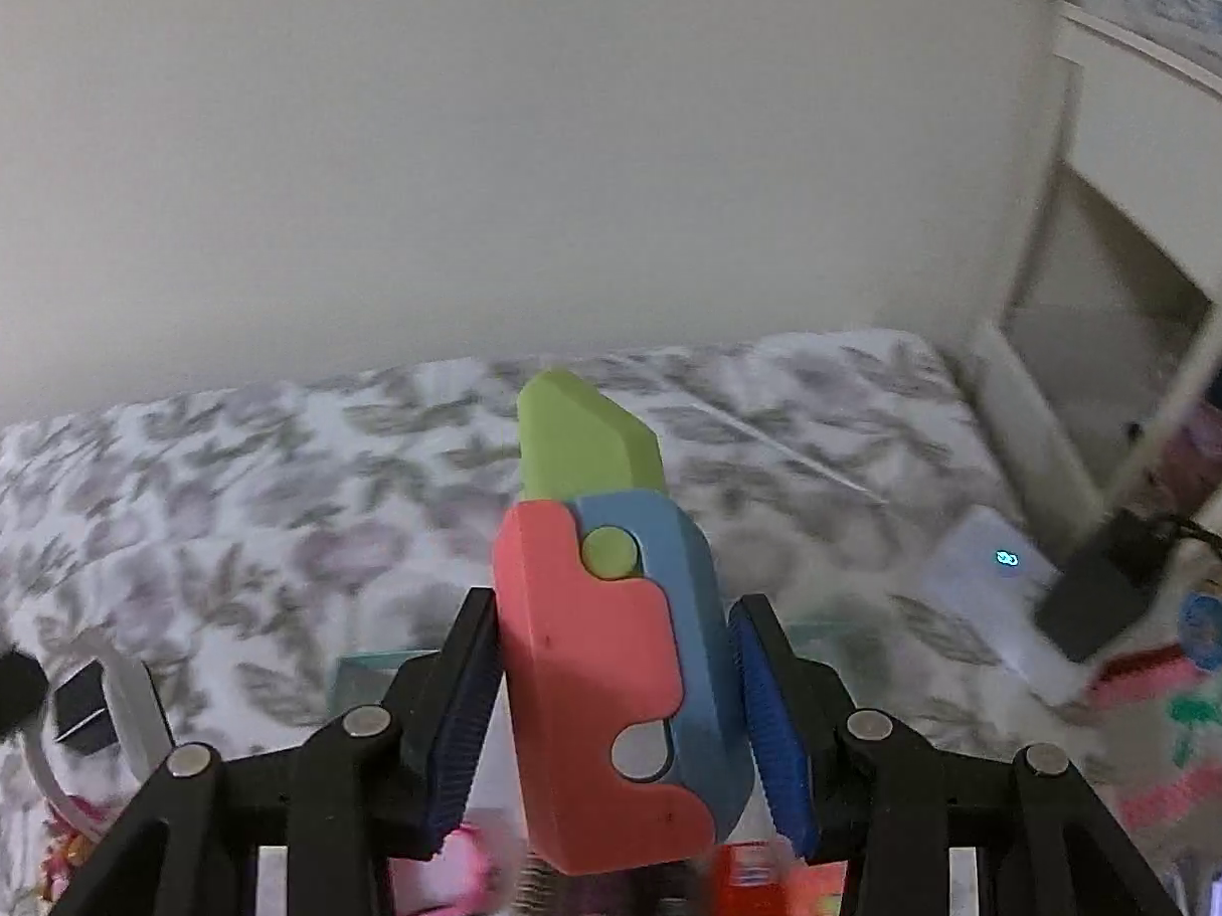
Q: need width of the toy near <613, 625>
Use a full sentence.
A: The width across the toy near <613, 625> works out to 0.04 m.
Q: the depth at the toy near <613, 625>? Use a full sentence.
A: Measured from the camera, the toy near <613, 625> is 0.10 m away.
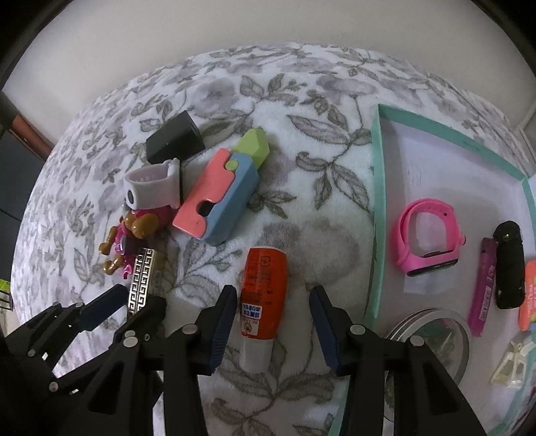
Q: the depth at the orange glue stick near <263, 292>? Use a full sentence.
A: Measured from the camera, the orange glue stick near <263, 292> is 0.11 m away.
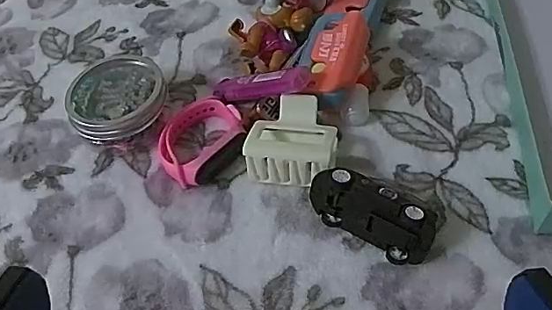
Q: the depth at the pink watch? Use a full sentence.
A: Measured from the camera, the pink watch is 0.33 m away.
